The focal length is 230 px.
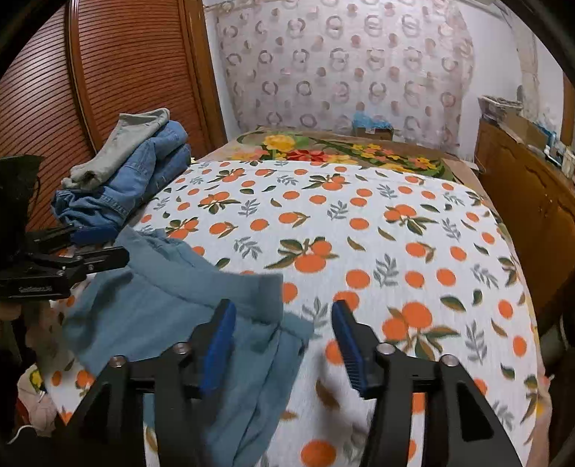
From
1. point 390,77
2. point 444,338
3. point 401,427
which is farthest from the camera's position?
point 390,77

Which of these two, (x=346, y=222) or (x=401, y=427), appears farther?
(x=346, y=222)

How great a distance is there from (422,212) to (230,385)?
26.6 centimetres

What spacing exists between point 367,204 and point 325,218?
59 millimetres

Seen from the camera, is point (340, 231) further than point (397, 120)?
No

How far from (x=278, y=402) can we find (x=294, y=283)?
0.099 metres

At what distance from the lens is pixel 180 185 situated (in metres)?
0.380

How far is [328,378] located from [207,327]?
90 mm

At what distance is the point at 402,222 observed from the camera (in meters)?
0.236

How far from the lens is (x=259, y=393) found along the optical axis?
4.65 inches

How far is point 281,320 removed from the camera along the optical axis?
151 millimetres

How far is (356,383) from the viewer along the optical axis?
0.068 metres

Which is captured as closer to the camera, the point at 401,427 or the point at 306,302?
the point at 401,427

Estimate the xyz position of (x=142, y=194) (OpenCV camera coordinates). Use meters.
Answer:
(-0.224, -0.065, 0.309)

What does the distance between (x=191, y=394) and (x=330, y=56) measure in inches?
81.49

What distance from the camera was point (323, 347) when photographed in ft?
0.479

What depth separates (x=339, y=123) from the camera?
180.2 cm

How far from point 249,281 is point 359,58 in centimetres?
197.4

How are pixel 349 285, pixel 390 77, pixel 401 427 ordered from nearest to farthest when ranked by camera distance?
1. pixel 401 427
2. pixel 349 285
3. pixel 390 77

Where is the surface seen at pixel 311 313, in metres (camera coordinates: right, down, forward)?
(0.019, 0.060, 0.169)

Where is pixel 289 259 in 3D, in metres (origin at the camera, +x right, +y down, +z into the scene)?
(0.002, 0.024, 0.215)

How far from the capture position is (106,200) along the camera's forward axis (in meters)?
0.255

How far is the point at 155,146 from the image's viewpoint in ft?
1.098
